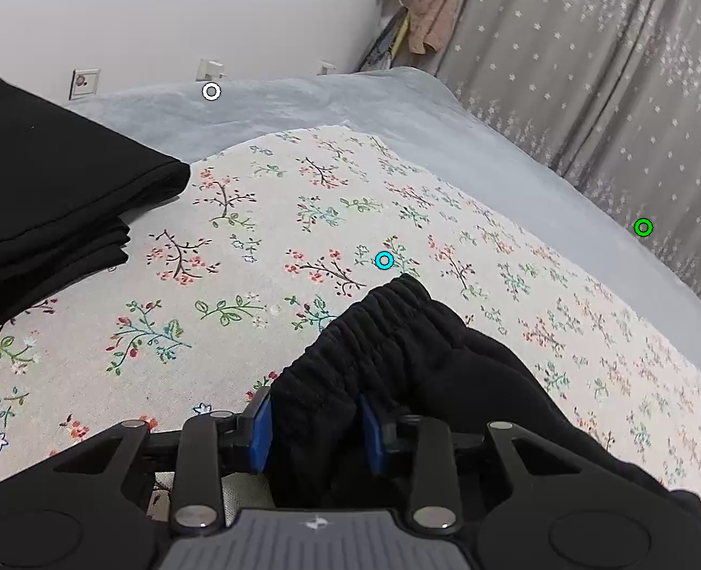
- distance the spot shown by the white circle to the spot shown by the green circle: 90 inches
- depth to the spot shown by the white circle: 18 inches
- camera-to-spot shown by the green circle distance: 72 inches
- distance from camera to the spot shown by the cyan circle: 13 inches
